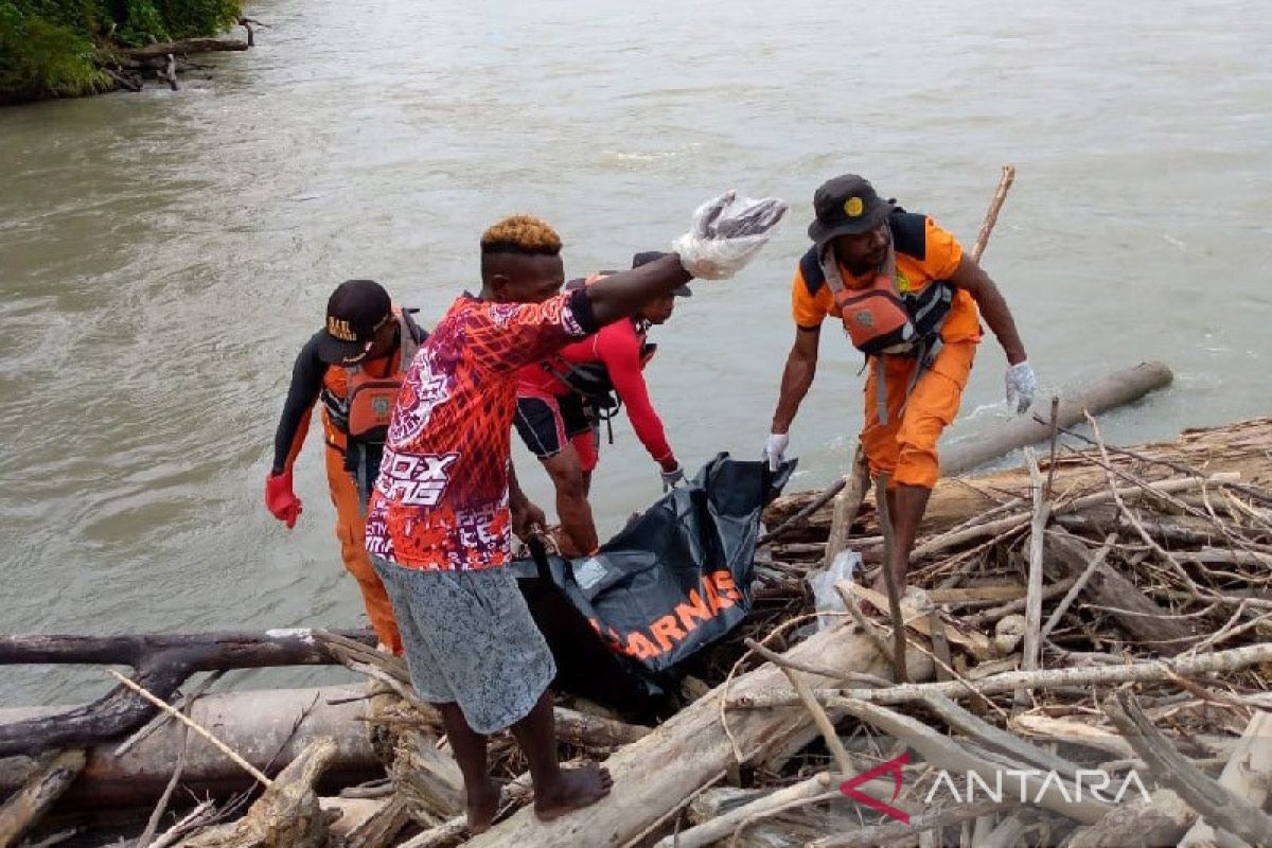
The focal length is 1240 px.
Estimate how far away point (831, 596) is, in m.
4.60
